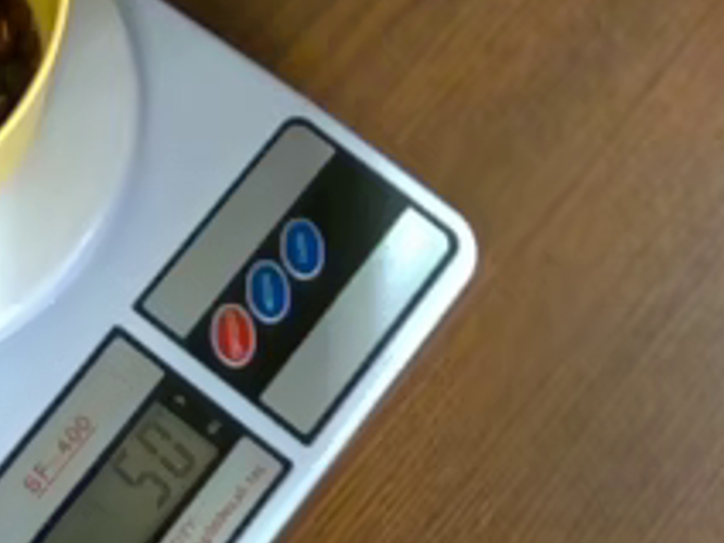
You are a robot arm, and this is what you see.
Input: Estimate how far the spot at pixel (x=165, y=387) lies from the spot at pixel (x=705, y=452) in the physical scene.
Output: about 141 millimetres
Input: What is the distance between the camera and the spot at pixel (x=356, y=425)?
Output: about 280 millimetres
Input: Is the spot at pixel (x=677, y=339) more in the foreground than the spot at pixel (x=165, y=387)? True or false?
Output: false
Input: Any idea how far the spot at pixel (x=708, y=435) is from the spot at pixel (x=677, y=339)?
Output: about 26 millimetres
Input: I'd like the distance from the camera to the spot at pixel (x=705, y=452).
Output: about 304 millimetres
